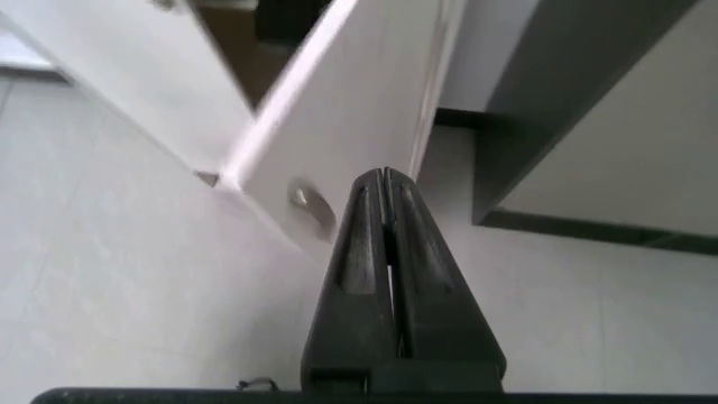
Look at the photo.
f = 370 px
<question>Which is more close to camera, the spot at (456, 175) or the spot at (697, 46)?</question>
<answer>the spot at (697, 46)</answer>
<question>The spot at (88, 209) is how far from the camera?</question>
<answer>124.4 cm</answer>
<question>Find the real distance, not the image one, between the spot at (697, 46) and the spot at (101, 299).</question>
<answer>142.7 cm</answer>
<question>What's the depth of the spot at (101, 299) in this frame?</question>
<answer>112.1 cm</answer>
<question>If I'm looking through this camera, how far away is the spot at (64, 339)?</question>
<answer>109.3 cm</answer>
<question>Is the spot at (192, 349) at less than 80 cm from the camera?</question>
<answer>no</answer>
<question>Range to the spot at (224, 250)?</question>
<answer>114.1 cm</answer>
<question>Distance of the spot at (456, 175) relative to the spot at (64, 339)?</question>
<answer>129.2 cm</answer>
